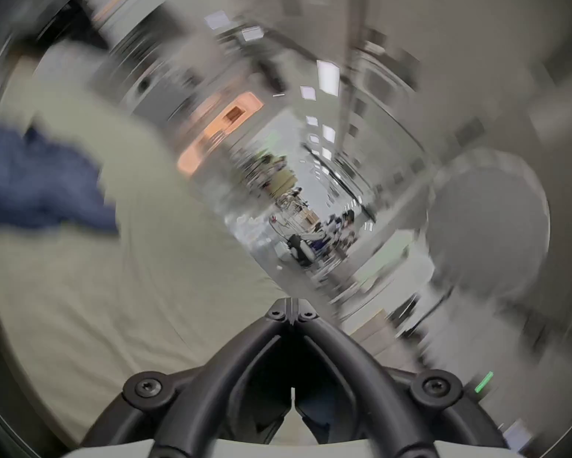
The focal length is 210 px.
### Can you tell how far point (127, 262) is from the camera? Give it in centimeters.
42.3 centimeters

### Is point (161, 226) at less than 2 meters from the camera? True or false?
True

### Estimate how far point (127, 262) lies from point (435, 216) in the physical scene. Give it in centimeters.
151.8 centimeters

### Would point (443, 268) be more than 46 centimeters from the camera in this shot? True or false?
True

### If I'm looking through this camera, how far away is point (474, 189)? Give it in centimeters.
85.6 centimeters

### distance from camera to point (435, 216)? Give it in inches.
43.9 inches

